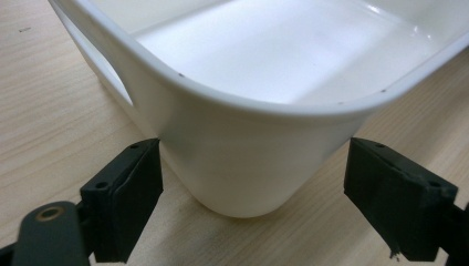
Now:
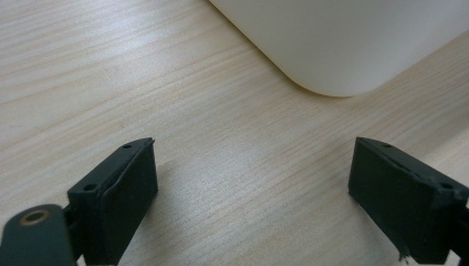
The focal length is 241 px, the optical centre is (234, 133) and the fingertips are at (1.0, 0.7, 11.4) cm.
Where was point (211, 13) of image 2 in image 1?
[119, 111]
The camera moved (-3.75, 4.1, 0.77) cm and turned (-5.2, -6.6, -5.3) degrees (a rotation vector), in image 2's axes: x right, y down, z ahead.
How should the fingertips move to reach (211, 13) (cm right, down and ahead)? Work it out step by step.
In image 1: (119, 111)
Lens distortion: small
Without the rotation = (119, 111) rotated by (5.2, 6.6, 5.3) degrees = (153, 81)
Disparity in y = 81 − 13 = 68 px
Pixels from centre = 81 − 133 = -52 px
Depth = (focal length × move down − pixels from centre × move ahead) ÷ disparity = (241 × 4.1 − (-52) × 0.77) ÷ 68 = (988.1 − (-40.04)) ÷ 68 = 1028.14 ÷ 68 = 15.1 cm
Right of the camera = (x − centre x) × depth ÷ focal length = (211 − 234) × 15.1 ÷ 241 = -1.4 cm
Down from the camera = (y − centre y) × depth ÷ focal length = (13 − 133) × 15.1 ÷ 241 = -7.5 cm
From the fingertips = (right, down, depth) − fingertips = (-1.4, -7.5, 15.1) − (1.0, 0.7, 11.4) = (-2.4, -8.2, 3.7) cm
Would the fingertips close on that exact spot? no
